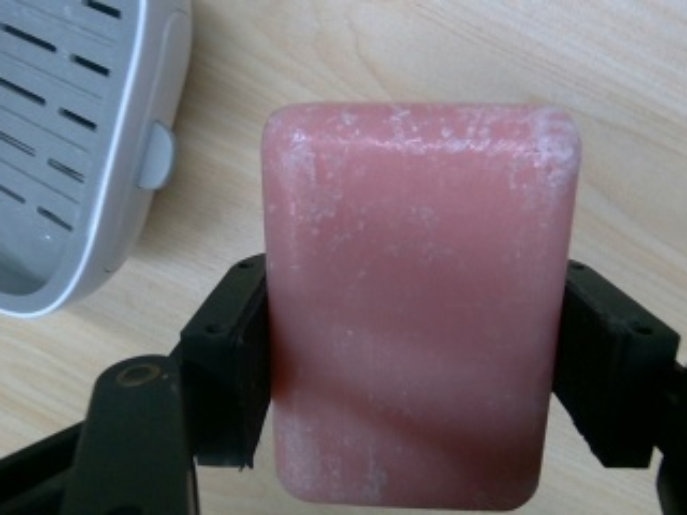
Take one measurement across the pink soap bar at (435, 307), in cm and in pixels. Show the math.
Physical size ≈ 4.9 cm
Edges: (271, 307), (559, 307)
Size in pixels = 559 - 271 = 288 px
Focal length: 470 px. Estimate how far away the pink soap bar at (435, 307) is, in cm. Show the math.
Depth = focal length × physical size / size in pixels = 470 × 4.9 / 288 = 8.0 cm
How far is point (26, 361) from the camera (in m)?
0.207
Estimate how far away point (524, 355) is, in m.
0.079
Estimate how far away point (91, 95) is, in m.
0.140
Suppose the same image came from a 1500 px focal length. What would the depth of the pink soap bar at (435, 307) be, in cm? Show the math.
Depth = focal length × physical size / size in pixels = 1500 × 4.9 / 288 = 25.5 cm
